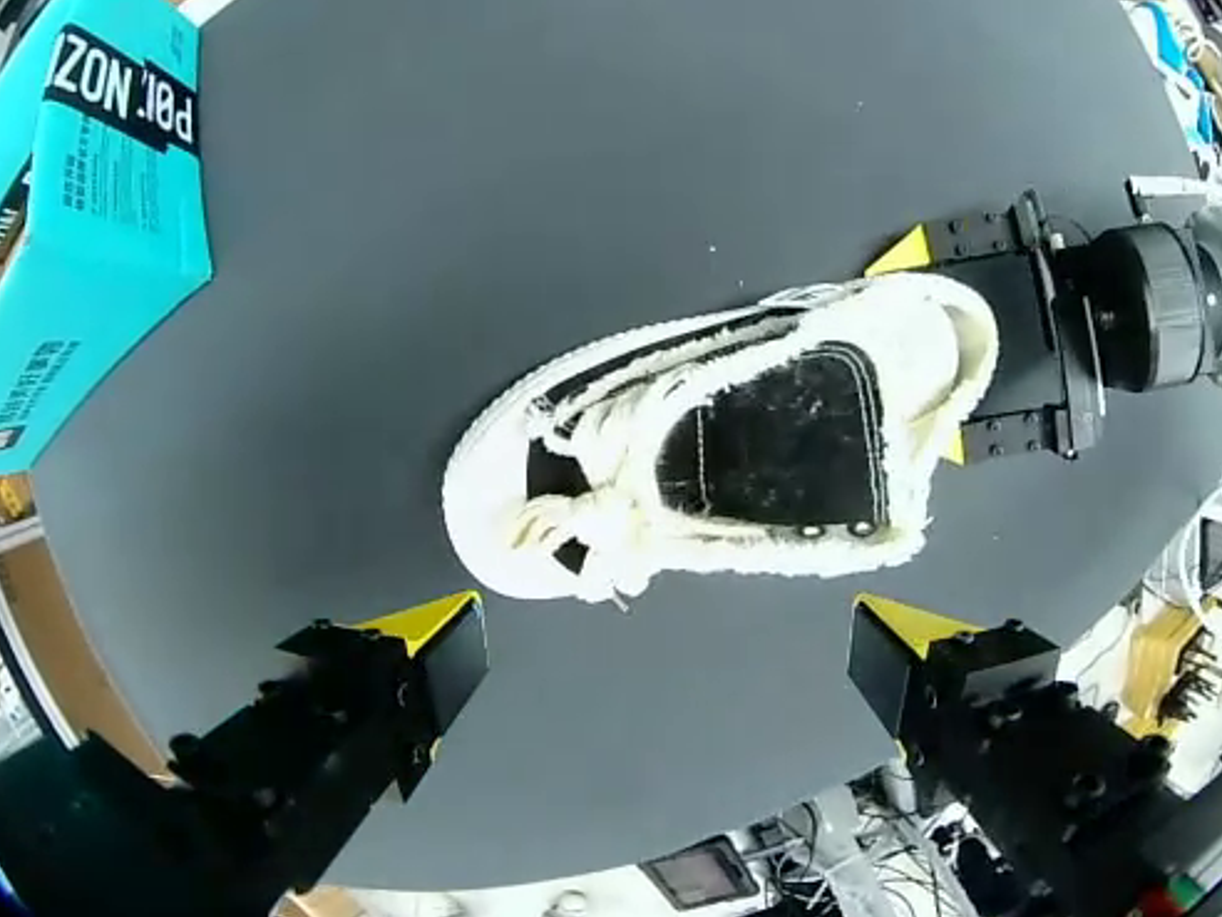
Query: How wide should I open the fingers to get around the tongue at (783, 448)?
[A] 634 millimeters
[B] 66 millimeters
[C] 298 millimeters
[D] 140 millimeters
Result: [B]
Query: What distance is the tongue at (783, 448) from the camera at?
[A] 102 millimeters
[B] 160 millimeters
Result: [B]
